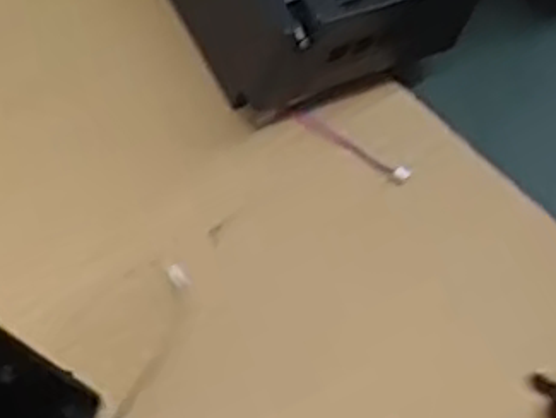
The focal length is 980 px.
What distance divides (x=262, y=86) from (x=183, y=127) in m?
0.045

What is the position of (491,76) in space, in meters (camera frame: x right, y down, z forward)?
(0.118, -0.074, 0.558)

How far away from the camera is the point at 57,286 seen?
1.410ft

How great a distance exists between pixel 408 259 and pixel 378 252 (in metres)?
0.014

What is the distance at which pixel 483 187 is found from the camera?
0.488 m

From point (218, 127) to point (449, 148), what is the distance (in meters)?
0.115

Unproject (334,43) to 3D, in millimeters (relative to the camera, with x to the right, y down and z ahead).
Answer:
(25, -74, 446)

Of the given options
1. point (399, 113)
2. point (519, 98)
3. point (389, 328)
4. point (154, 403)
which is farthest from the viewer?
point (519, 98)

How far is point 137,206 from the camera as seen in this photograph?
45.0cm

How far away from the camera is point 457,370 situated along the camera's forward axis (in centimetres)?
43.9

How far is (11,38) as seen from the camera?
477 millimetres

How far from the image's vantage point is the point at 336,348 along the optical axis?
43.9 centimetres

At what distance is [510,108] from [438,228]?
120 mm

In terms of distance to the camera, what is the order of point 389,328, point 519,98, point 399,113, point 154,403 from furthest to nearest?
point 519,98 → point 399,113 → point 389,328 → point 154,403

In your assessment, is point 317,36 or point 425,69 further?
point 425,69

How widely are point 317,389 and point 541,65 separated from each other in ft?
0.783

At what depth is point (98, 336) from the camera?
414 millimetres

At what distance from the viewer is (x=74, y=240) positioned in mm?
443

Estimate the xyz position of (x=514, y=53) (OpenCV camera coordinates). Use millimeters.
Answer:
(129, -85, 555)

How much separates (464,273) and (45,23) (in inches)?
9.26

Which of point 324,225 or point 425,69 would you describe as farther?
point 425,69

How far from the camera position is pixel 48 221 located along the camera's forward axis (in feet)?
1.469
